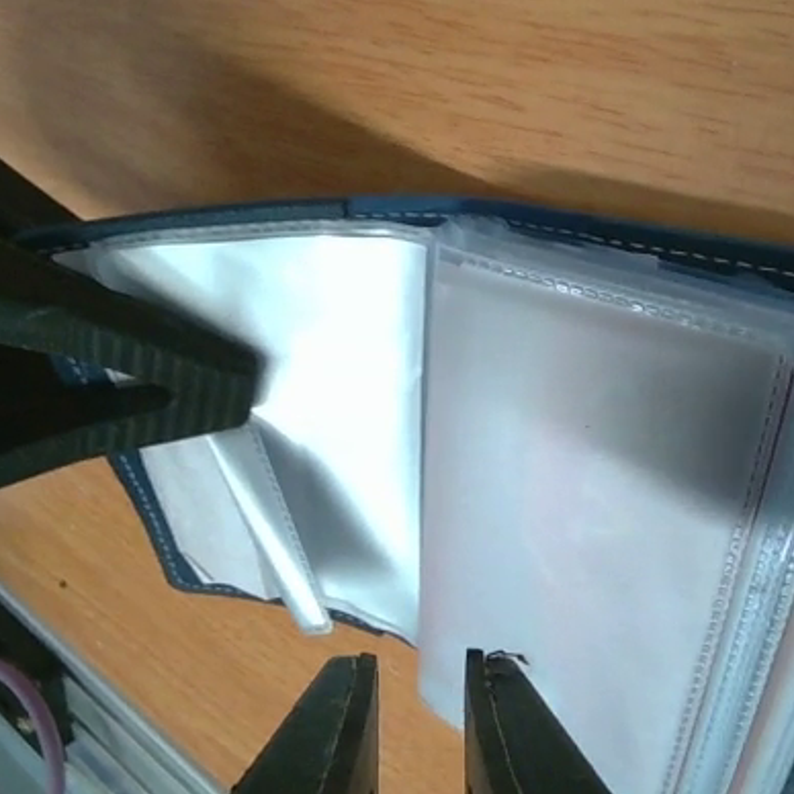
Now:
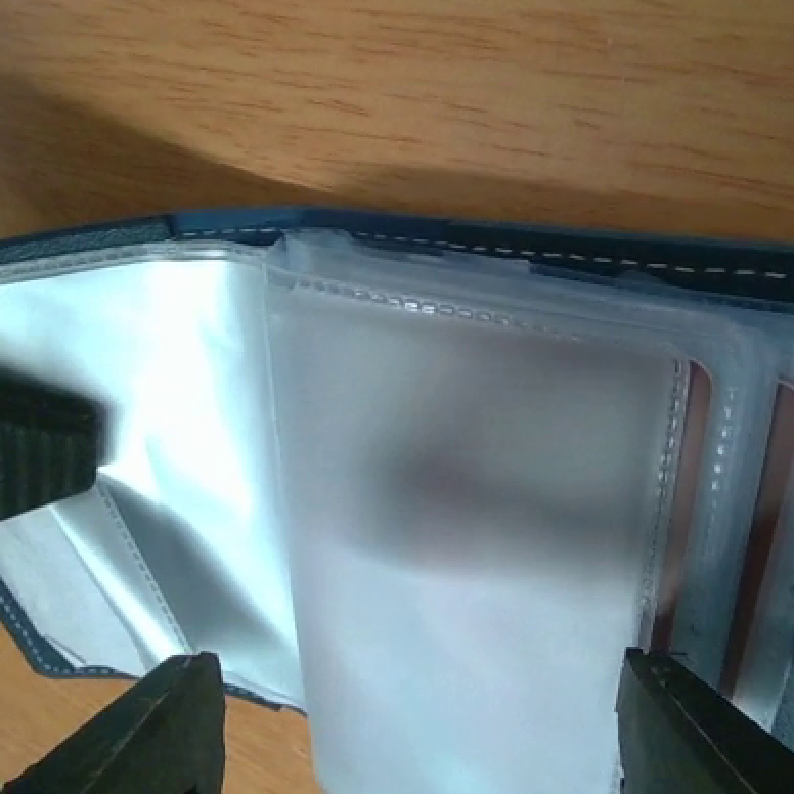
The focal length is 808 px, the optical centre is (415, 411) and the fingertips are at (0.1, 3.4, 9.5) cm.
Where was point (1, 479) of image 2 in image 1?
[175, 406]
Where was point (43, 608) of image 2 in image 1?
[186, 527]
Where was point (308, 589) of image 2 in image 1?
[437, 530]
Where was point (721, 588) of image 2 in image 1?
[793, 555]
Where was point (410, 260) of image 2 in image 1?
[556, 249]
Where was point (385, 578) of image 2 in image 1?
[505, 526]
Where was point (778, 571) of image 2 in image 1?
out of view
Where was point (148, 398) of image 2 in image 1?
[303, 353]
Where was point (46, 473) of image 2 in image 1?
[212, 406]
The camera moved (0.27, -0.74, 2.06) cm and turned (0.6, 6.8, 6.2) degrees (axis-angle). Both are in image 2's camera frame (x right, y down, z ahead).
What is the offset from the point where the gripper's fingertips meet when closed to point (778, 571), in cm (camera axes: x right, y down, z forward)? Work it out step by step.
Match in image 1: out of view, so can't triangulate
Estimated depth ~ 8.9 cm
Right of the camera = (x - centre x) * depth / focal length = (778 - 415) * 8.9 / 808 = 4.0 cm
Down from the camera = (y - centre y) * depth / focal length = (571 - 411) * 8.9 / 808 = 1.8 cm
Offset = (right, down, depth) - fingertips = (4.0, 1.8, 8.9) - (0.1, 3.4, 9.5) = (3.9, -1.6, -0.6) cm
Between the fingers? maybe
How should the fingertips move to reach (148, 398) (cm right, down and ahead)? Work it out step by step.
Match in image 1: (303, 353)
Lens distortion: small
Without the rotation = (303, 353) rotated by (-0.6, -6.8, -6.2) degrees = (198, 378)
Shift in x = 198 - 148 = 50 px
Pixels from centre = 198 - 415 = -217 px
Depth = (focal length * move right - pixels from centre * move ahead) / shift = (808 * 0.27 - (-217) * 2.06) / 50 = (218.16 - (-447.02)) / 50 = 665.18 / 50 = 13.3 cm
Right of the camera = (x - centre x) * depth / focal length = (148 - 415) * 13.3 / 808 = -4.4 cm
Down from the camera = (y - centre y) * depth / focal length = (398 - 411) * 13.3 / 808 = -0.2 cm
Offset = (right, down, depth) - fingertips = (-4.4, -0.2, 13.3) - (0.1, 3.4, 9.5) = (-4.5, -3.6, 3.8) cm
Between the fingers? no
